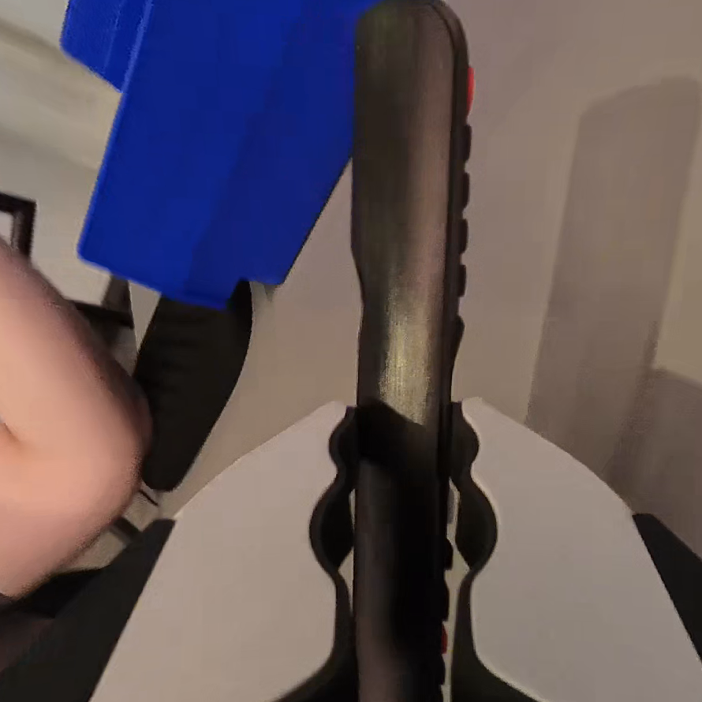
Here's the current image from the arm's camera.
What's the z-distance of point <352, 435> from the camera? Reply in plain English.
The depth of point <352, 435> is 121 millimeters.

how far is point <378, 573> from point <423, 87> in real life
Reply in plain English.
The segment joining point <423, 87> and point <378, 573> has a length of 94 millimeters.

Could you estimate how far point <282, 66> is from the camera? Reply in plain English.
The camera is separated from point <282, 66> by 279 millimeters.

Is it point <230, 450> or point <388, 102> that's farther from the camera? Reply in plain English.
In terms of distance to the camera, between point <230, 450> and point <388, 102> the larger belongs to point <230, 450>.

